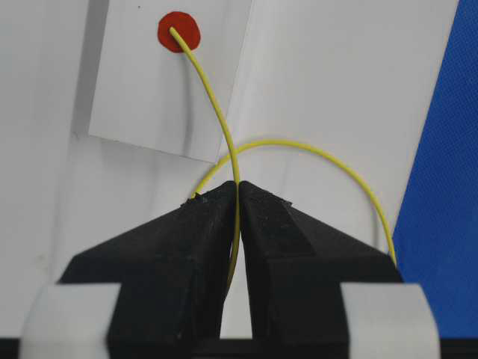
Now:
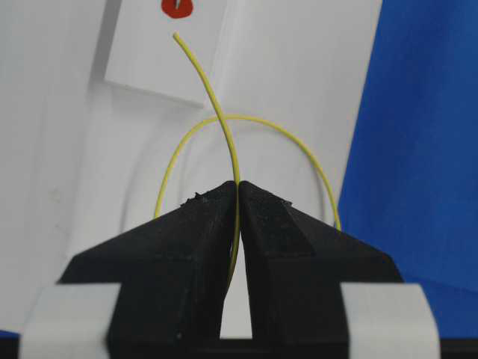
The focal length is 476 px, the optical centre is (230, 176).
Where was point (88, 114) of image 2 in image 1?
[72, 170]
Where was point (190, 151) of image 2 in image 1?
hidden
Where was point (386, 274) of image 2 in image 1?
on the gripper
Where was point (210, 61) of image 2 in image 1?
[224, 108]
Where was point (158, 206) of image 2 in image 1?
hidden
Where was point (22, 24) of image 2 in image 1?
out of view
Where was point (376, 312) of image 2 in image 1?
on the gripper
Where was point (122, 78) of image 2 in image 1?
[110, 133]
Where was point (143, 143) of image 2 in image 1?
[142, 204]
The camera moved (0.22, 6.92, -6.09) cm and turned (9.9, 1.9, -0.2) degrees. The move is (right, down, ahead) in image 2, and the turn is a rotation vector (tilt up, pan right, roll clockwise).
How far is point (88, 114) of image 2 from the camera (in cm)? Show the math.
Match in image 1: (72, 170)
Lens distortion: small
With the camera's turn undone = (72, 170) rotated by (-9.9, -1.9, 0.2) degrees = (52, 253)
Disparity in y = 253 - 114 = 139 px
Pixels from centre = 253 - 176 = 77 px
Depth = (focal length × move down - pixels from centre × move ahead) / disparity = (476 × 6.92 - 77 × (-6.09)) / 139 = (3293.92 - (-468.93)) / 139 = 3762.85 / 139 = 27.1 cm
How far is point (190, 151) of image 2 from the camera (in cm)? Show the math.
Match in image 1: hidden, so can't triangulate
Depth ≈ 27.6 cm
